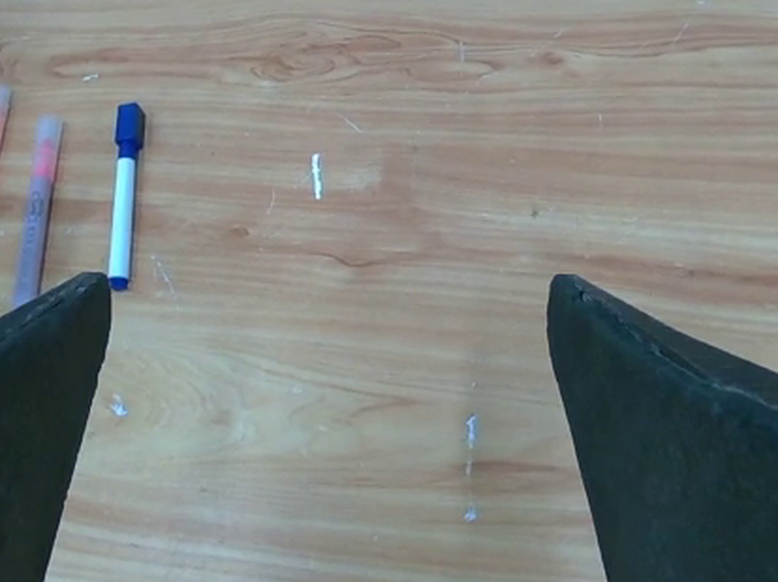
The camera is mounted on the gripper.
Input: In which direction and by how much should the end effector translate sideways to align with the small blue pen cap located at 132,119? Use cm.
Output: 10 centimetres to the left
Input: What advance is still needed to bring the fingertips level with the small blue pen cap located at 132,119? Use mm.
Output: 203 millimetres
